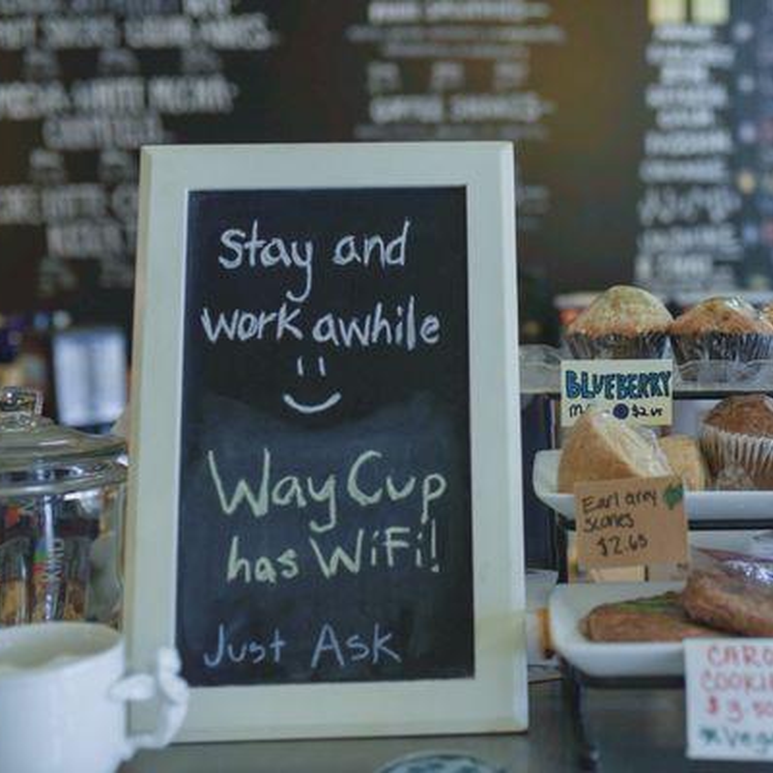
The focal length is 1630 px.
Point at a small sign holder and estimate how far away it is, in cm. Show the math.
Pixel: (327, 428)
Edge pixels: (321, 149), (339, 735)
Apparent size = √((339 - 321)² + (735 - 149)²) = 586 px
Physical size ≈ 40.6 cm
Depth = focal length × physical size / apparent size = 1630 × 40.6 / 586 = 112.9 cm
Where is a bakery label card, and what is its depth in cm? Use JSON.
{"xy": [770, 700], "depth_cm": 102.8}
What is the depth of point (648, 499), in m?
1.12
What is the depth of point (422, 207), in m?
1.16
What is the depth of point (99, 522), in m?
1.24
